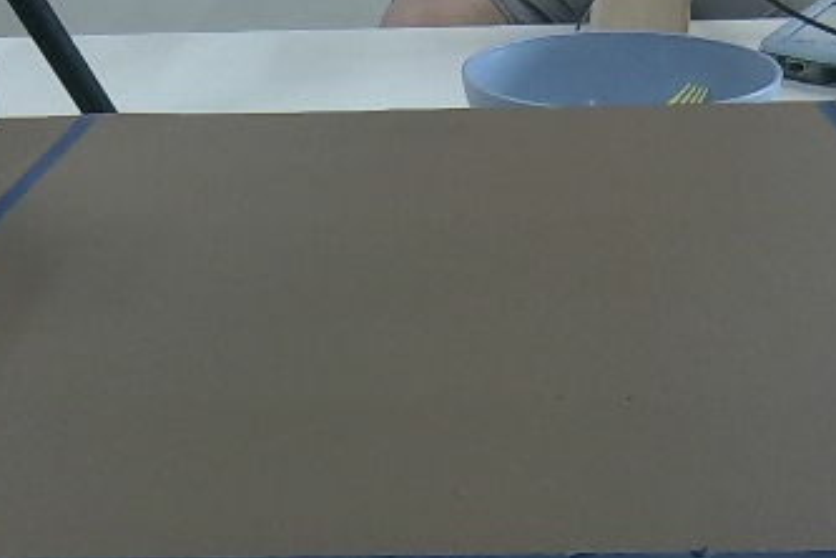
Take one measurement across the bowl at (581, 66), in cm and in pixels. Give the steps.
Actual span ≈ 19.7 cm
Edge pixels: (462, 71), (776, 64)
Span in the image = √((776 − 462)² + (71 − 64)²) = 314 px
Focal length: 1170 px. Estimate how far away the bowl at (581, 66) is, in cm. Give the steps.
Distance from the camera = focal length × actual span ÷ span in the image = 1170 × 19.7 ÷ 314 = 73.4 cm
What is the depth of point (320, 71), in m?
1.117
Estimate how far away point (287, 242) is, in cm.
48.1
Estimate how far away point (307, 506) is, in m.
0.318
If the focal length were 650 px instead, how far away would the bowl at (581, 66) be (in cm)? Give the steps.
Distance from the camera = focal length × actual span ÷ span in the image = 650 × 19.7 ÷ 314 = 40.8 cm
